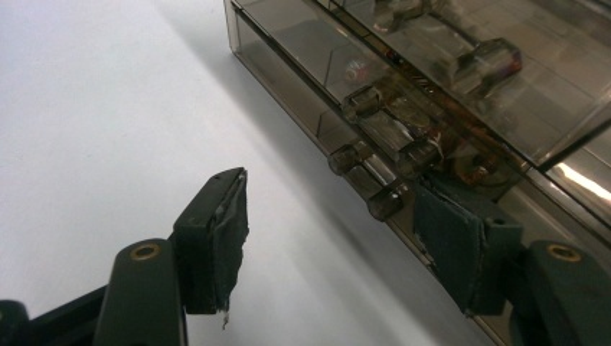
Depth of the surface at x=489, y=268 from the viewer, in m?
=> Depth: 0.067 m.
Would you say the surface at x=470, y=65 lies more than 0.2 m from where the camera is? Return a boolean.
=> false
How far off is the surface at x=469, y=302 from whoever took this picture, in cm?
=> 7.0 cm, roughly.
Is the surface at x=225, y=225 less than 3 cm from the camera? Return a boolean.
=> false
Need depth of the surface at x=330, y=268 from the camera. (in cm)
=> Somewhere near 13.1 cm.
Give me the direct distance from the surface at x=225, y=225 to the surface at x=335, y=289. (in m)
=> I get 0.070 m.
